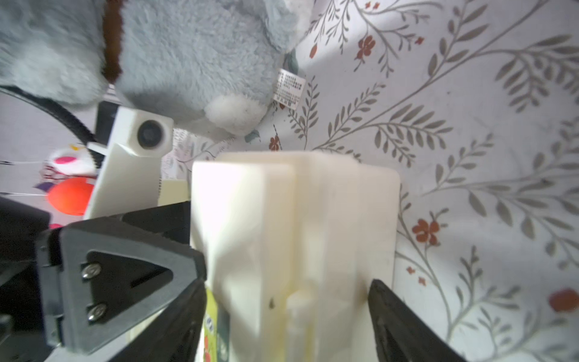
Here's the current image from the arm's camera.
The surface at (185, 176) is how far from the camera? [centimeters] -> ~42.2 cm.
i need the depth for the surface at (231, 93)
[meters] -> ~0.168 m.
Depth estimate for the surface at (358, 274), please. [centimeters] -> ~8.6 cm.
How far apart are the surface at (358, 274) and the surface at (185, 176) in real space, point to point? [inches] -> ~16.4 in.
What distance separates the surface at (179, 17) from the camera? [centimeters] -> ~13.4 cm.
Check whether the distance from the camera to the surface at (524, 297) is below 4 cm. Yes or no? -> No.
